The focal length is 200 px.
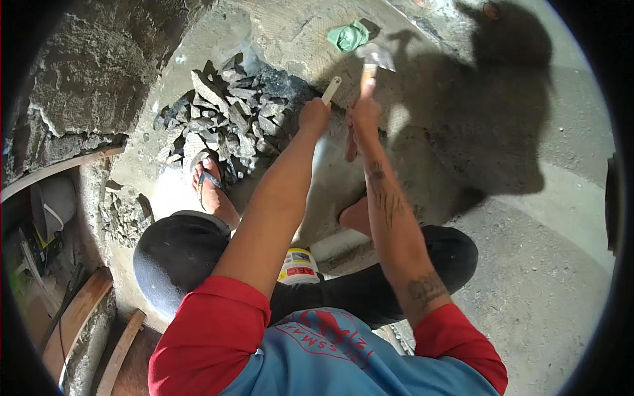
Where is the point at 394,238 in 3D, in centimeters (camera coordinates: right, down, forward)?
(13.8, 5.6, 31.2)

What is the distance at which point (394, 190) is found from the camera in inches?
13.19

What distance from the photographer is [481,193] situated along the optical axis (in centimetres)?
71.9

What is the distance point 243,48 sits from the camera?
1.552 feet

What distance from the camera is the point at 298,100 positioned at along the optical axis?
0.570m

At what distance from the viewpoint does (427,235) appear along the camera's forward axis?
363mm

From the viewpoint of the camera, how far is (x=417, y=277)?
0.258m

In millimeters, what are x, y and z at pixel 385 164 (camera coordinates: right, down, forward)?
(138, -75, 353)

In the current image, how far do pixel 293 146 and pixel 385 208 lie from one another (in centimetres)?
19.8

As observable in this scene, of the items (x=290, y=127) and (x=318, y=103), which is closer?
(x=318, y=103)

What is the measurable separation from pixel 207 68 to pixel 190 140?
0.243 m

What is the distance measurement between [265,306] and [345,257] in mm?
646

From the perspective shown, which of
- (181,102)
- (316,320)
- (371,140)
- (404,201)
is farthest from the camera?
(181,102)

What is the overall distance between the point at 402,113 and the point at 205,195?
69.2 centimetres

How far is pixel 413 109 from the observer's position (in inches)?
23.94

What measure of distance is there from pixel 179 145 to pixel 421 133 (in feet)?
2.832

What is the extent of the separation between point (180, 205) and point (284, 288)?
459 mm

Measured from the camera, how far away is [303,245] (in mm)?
739

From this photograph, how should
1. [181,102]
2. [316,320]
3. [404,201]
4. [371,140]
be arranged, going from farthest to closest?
[181,102]
[371,140]
[404,201]
[316,320]

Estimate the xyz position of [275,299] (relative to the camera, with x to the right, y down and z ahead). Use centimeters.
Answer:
(-7.5, 20.6, 40.6)

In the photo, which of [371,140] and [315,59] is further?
[315,59]

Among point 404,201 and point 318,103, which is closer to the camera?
point 404,201

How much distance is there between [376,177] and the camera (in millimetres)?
353
